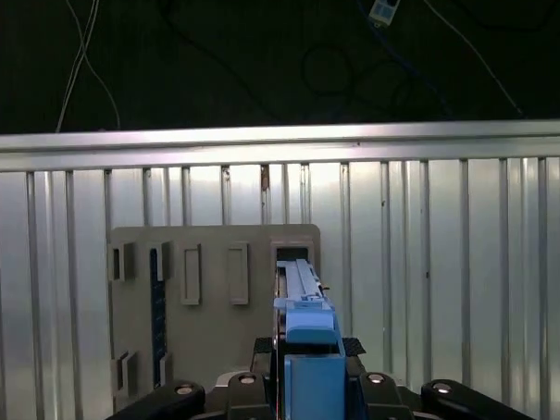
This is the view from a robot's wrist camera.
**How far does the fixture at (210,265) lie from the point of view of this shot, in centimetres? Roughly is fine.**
Looks like 36 centimetres.

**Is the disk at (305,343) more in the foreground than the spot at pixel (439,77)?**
Yes

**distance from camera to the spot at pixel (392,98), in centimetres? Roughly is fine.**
Estimated at 121 centimetres.

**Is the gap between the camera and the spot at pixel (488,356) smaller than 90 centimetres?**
Yes

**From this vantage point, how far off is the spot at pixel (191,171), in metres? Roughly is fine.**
It's 0.37 metres away.

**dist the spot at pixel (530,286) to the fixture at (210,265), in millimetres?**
Roughly 323 millimetres in a straight line.

